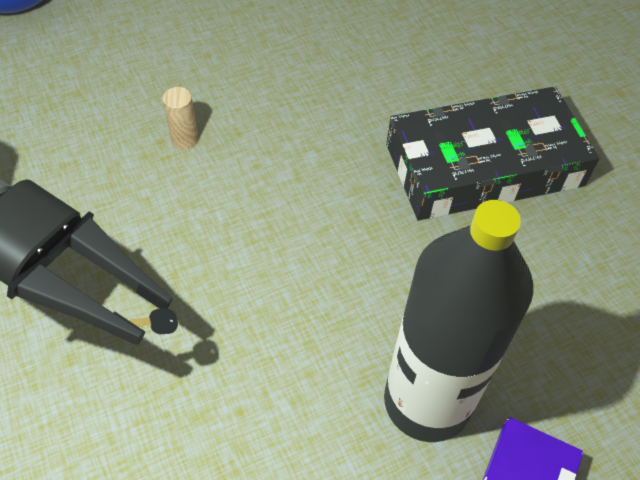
The z-distance from the camera to the bottle at (457, 324) is 21.2 inches.
The z-distance from the camera to the key at (159, 321) is 26.1 inches.
The z-distance from the camera to the cylinder at (180, 118) is 34.7 inches.
